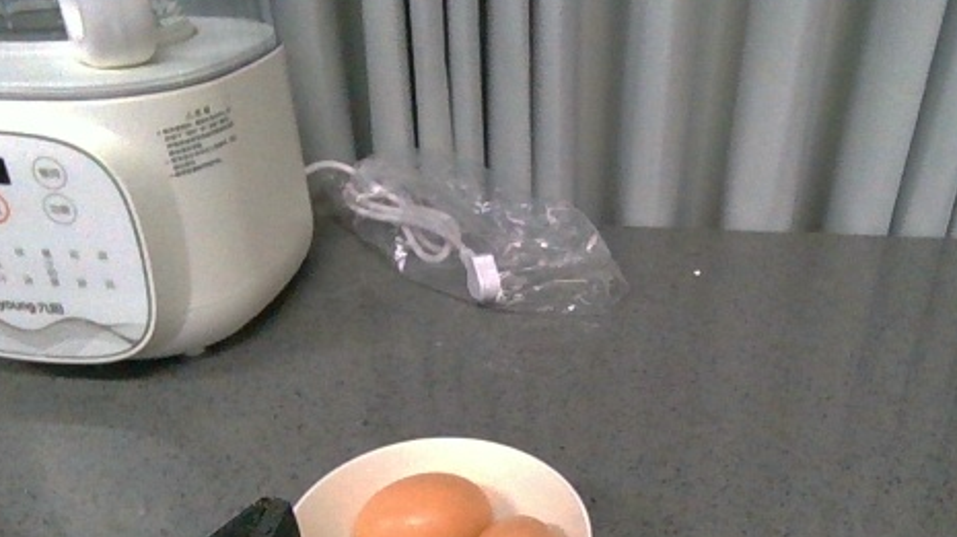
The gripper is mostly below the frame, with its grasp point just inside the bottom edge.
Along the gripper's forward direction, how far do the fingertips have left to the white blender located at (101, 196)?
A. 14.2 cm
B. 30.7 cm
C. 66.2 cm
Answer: B
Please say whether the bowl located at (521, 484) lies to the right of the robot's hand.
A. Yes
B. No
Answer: B
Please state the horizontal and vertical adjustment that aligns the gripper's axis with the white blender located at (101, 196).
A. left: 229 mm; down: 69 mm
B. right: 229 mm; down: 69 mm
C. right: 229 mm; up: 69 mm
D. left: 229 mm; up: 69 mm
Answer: A
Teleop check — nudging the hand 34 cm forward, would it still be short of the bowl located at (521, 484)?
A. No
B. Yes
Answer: A
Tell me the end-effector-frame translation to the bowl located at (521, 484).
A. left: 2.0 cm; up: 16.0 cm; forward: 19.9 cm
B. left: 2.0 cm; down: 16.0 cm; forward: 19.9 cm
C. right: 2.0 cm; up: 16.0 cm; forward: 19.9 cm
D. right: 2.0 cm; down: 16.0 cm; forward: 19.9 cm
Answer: B
